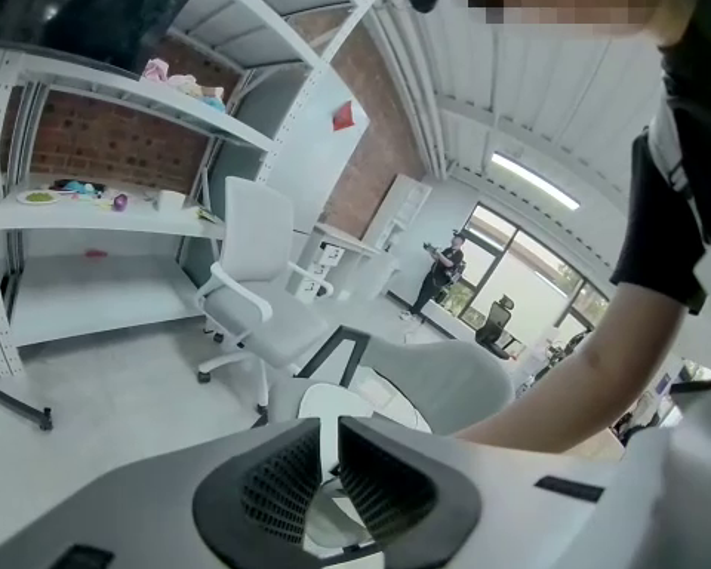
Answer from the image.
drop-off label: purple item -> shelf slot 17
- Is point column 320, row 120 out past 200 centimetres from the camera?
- No.
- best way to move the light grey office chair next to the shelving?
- roll it by the backrest
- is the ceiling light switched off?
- No, it's lit.
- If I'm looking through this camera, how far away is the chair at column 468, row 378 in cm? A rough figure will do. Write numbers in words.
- Sixty centimetres.
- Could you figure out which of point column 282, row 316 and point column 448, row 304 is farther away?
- Point column 448, row 304.
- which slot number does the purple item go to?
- It goes to shelf slot 17.
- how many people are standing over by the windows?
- just one
